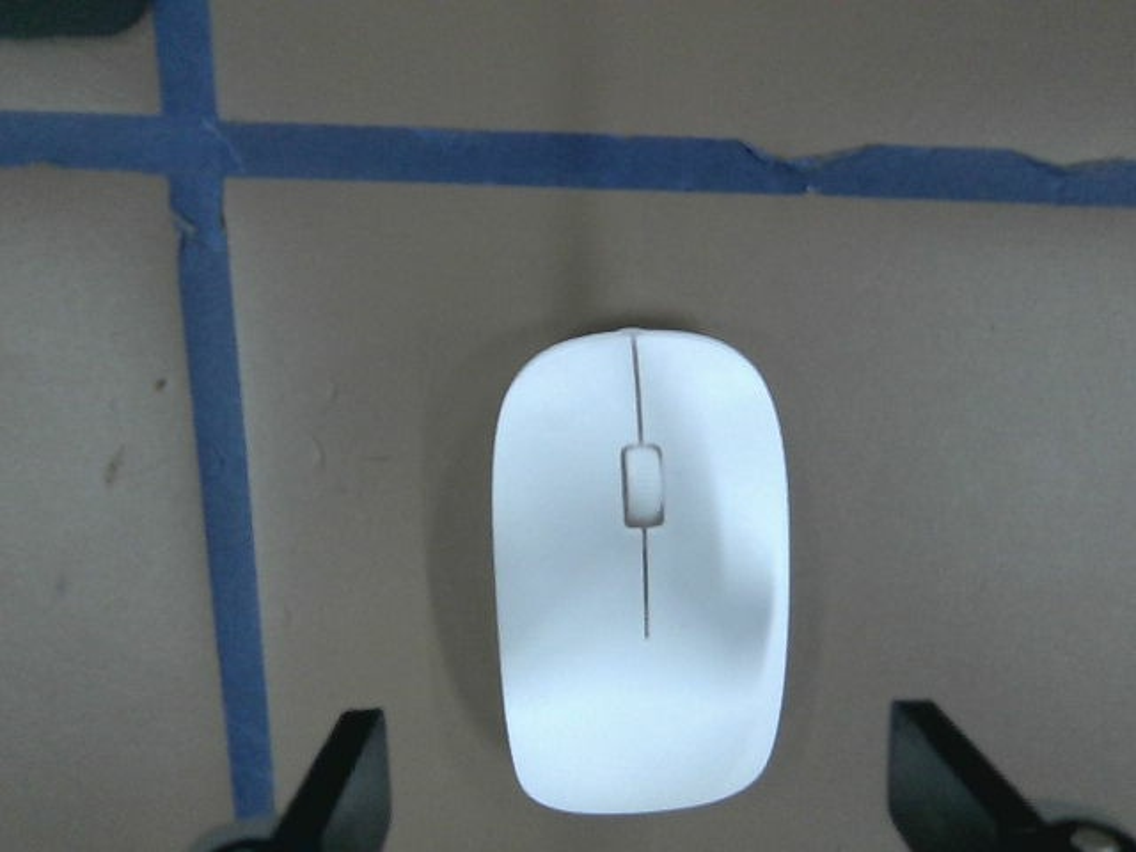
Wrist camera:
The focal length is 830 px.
the mouse - width: 5.8cm.
